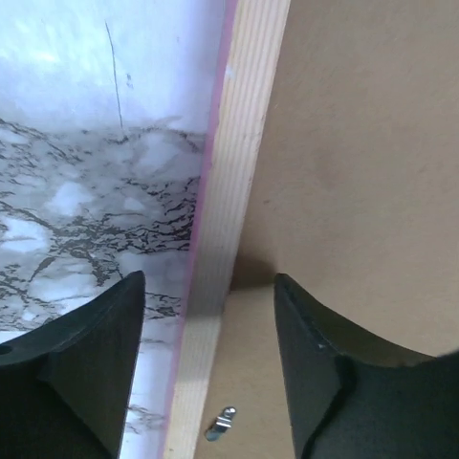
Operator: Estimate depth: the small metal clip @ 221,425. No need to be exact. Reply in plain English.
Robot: The z-distance from the camera to the small metal clip @ 221,425 is 20 cm.
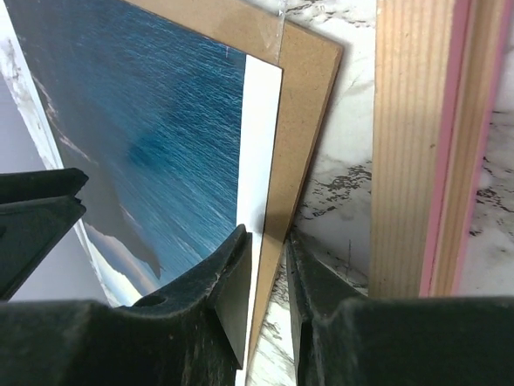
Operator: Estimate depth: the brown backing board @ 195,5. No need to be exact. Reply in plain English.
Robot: The z-distance from the camera to the brown backing board @ 195,5 is 13 cm.
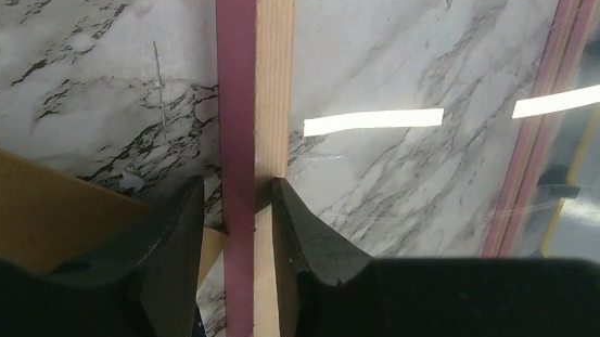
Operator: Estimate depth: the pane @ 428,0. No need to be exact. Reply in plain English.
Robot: The z-distance from the camera to the pane @ 428,0 is 21 cm.
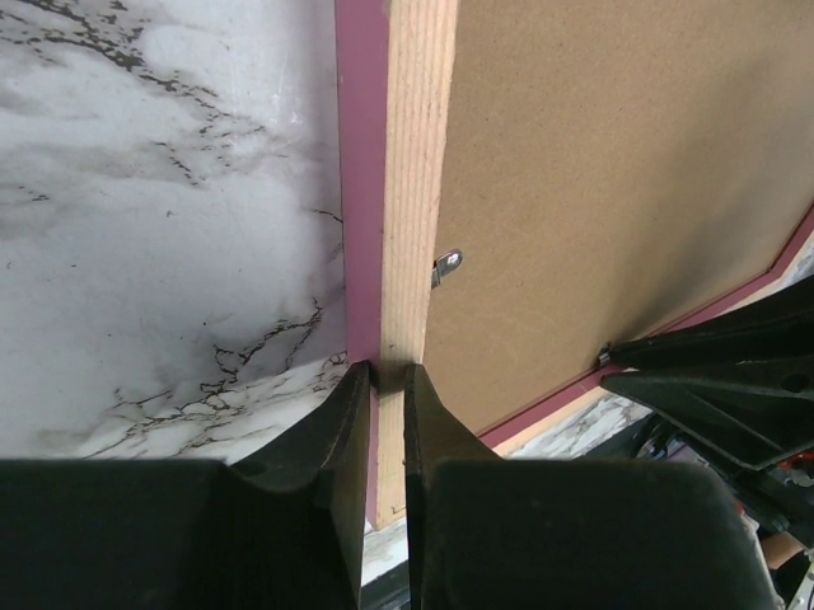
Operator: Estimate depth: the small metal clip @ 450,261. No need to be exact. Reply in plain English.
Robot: The z-distance from the camera to the small metal clip @ 450,261 is 15 cm.
